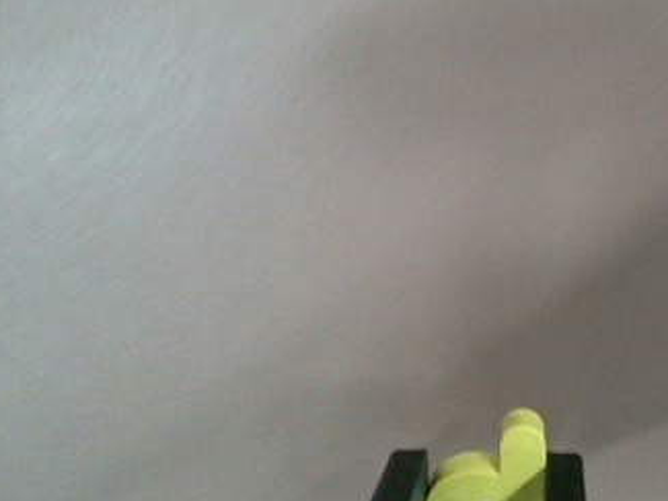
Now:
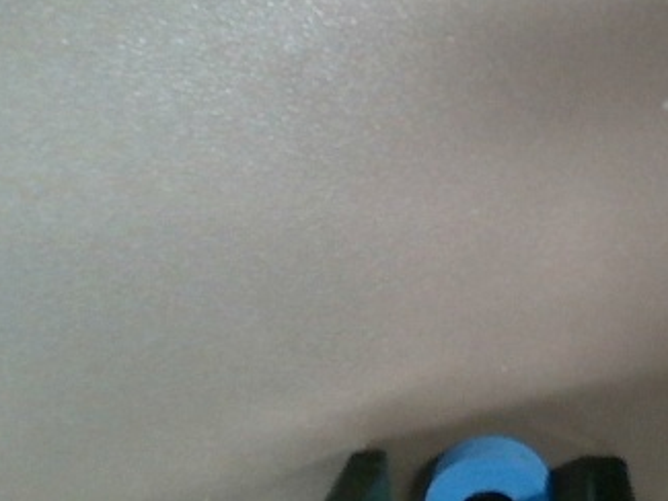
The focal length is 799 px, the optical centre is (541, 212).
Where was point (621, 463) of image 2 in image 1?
on the gripper
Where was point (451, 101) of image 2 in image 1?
out of view
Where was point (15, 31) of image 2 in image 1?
out of view
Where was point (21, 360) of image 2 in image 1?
out of view
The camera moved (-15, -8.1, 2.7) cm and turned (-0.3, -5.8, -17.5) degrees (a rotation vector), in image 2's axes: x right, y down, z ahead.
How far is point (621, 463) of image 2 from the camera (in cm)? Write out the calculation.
Same point in image 1: it moves with the camera, so can't triangulate
Depth ≈ 14.9 cm
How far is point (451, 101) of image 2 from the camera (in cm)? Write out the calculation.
Same point in image 1: out of view, so can't triangulate
Depth ≈ 14.0 cm
